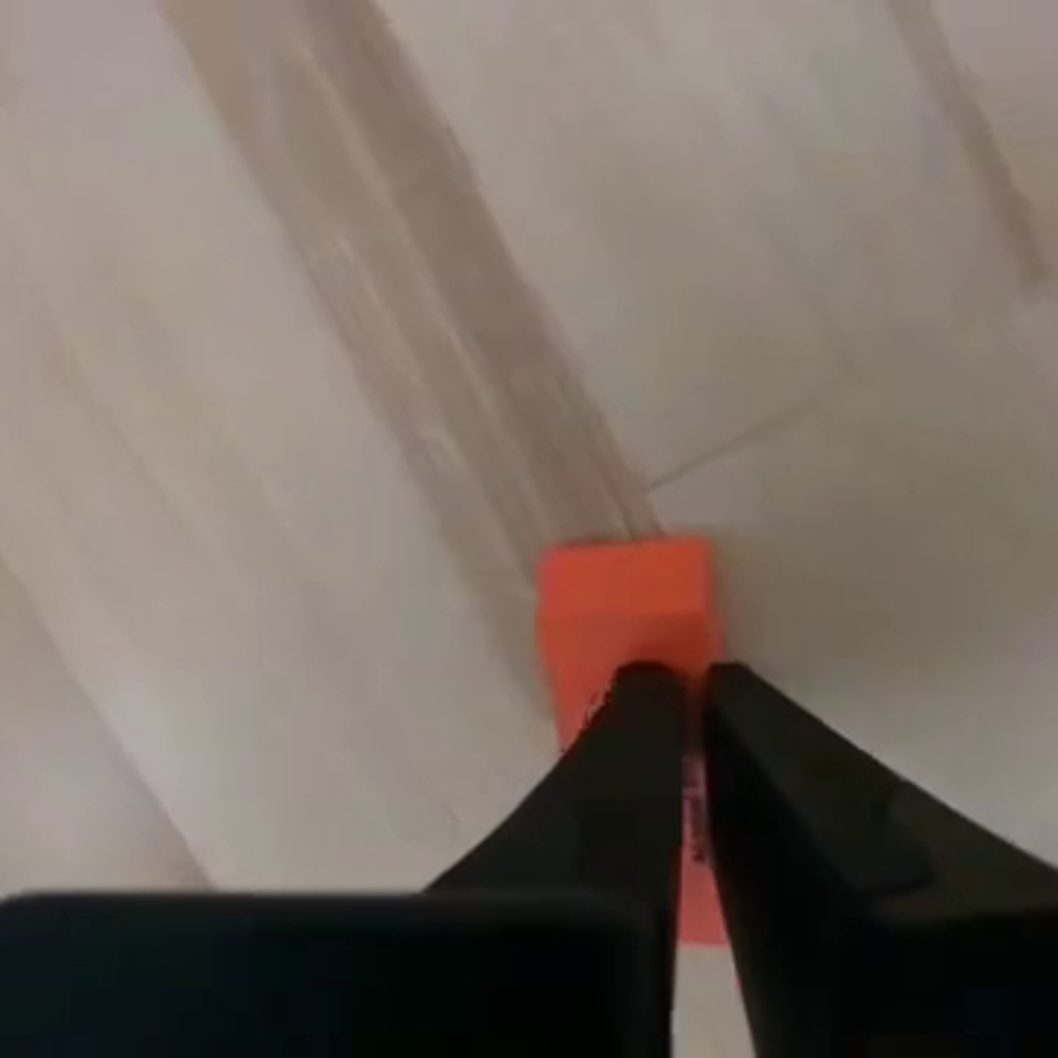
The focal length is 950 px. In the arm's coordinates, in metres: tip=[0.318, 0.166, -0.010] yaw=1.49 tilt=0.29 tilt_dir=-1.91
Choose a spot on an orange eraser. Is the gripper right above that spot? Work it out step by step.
Orange eraser: at (630, 601)
Spot straight below the gripper: (685, 688)
Offset right in the picture ≈ -0.006 m
Offset up in the picture ≈ 0.013 m
Picture right, in the arm's axes = (cos(yaw), sin(yaw)) = (cos(1.49), sin(1.49)) = (0.081, 0.997)
Picture up, in the arm's axes = (-sin(yaw), cos(yaw)) = (-0.997, 0.081)
Move = offset right × picture right + offset up × picture up = -0.006 × (0.081, 0.997) + 0.013 × (-0.997, 0.081) = (-0.013, -0.005) m
Goal = tip + move = (0.318, 0.166) + (-0.013, -0.005) = (0.305, 0.161) m
Length of the move = √((-0.013)² + (-0.005)²) = 0.014 m
Lined up (within 0.02 m)? 0.014 < 0.02, so yes
